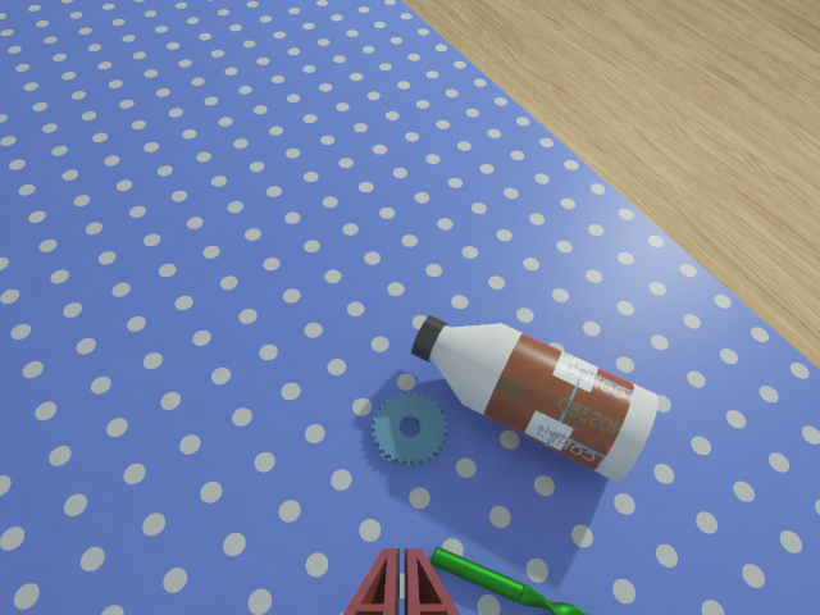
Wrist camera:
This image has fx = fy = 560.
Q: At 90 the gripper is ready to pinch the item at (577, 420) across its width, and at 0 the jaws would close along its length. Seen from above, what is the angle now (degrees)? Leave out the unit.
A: 28
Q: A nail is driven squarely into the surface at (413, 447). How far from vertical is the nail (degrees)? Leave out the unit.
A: 0
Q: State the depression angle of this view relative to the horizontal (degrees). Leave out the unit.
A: 56
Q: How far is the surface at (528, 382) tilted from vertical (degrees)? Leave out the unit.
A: 65
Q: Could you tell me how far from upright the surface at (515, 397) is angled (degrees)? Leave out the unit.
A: 42
